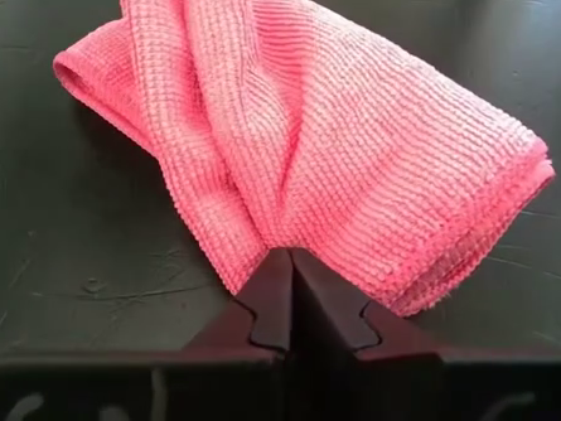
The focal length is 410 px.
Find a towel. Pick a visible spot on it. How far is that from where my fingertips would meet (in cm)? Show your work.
Where the fingertips would meet: pixel (290, 268), depth: about 11.0 cm
Towel: pixel (332, 154), depth: about 10.9 cm
Forward = object depth - fingertip depth = 10.9 - 11.0 = -0.1 cm
Right of the fingertips: about 1.1 cm
Down from the fingertips: about -3.1 cm
Distance = sqrt(forward^2 + right^2 + down^2) = sqrt((-0.1)^2 + 1.1^2 + (-3.1)^2) = 3.3 cm
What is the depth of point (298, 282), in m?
0.09
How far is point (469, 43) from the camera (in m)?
0.17
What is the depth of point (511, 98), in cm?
15.8
